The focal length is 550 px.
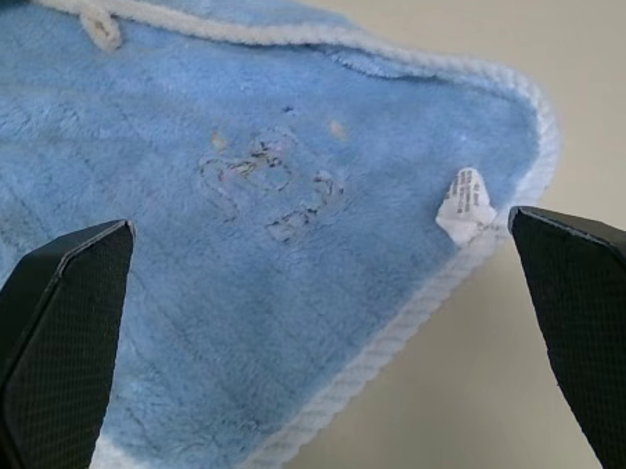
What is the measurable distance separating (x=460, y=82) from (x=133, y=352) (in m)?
0.174

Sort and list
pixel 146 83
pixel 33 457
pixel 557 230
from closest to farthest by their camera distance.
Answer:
1. pixel 33 457
2. pixel 557 230
3. pixel 146 83

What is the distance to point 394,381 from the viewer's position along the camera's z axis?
0.538ft

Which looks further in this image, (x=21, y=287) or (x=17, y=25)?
(x=17, y=25)

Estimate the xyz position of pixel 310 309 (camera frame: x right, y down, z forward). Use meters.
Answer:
(-0.001, 0.023, 0.174)

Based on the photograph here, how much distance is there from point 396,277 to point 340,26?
11.8cm

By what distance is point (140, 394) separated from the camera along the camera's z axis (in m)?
0.149

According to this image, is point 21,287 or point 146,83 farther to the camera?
point 146,83

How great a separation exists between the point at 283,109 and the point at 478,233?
0.291 feet

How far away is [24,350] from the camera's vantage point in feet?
0.194

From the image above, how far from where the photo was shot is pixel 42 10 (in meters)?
0.225

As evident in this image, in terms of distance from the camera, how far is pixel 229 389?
0.505ft

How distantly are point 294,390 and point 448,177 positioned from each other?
0.344 ft

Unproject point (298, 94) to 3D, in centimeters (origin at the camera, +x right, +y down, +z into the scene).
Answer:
(-0.6, -5.8, 22.5)

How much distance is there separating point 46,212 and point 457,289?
138mm

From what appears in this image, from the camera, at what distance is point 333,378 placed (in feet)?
0.536

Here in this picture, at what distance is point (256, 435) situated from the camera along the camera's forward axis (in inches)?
5.92

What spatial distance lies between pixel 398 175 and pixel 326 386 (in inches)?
3.48

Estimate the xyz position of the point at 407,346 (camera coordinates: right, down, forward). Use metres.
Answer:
(0.029, 0.034, 0.172)

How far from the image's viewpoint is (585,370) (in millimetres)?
84

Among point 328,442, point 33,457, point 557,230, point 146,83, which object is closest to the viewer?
point 33,457

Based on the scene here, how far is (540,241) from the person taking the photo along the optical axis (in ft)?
0.314

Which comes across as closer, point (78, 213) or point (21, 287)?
point (21, 287)
